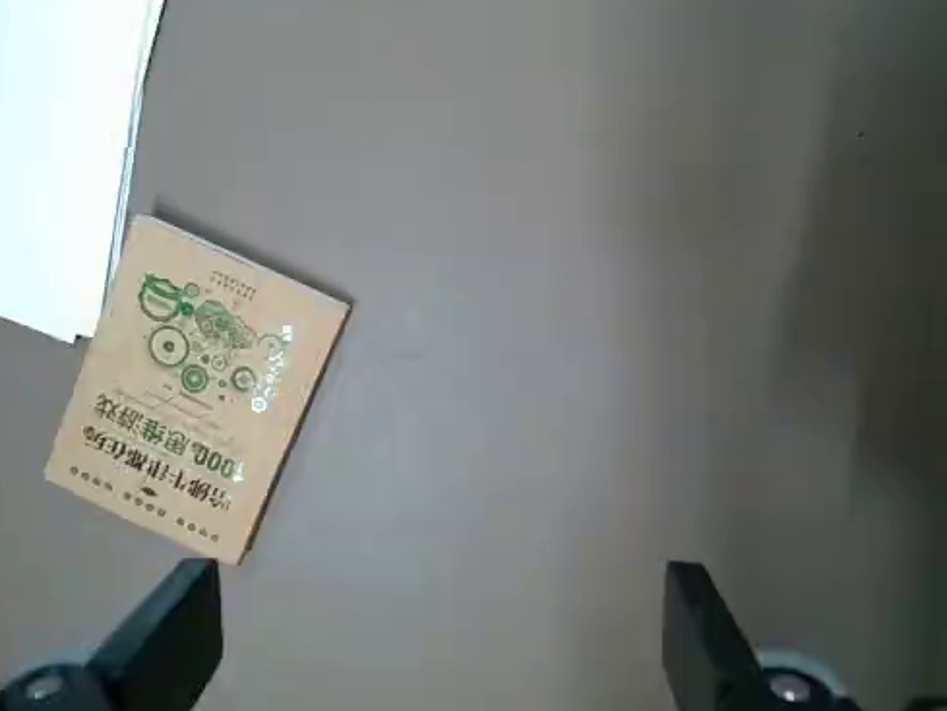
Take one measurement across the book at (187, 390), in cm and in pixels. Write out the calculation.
Real size ≈ 17.0 cm
Edges: (89, 349), (292, 435)
Size in pixels = √((292 − 89)² + (435 − 349)²) = 220 px
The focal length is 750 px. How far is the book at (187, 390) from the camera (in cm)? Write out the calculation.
Depth = focal length × real size ÷ size in pixels = 750 × 17.0 ÷ 220 = 58.0 cm
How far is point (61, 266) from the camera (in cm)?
57.8
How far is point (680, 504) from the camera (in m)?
0.584
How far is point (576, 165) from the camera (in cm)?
54.5
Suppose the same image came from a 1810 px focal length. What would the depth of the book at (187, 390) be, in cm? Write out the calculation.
Depth = focal length × real size ÷ size in pixels = 1810 × 17.0 ÷ 220 = 139.9 cm
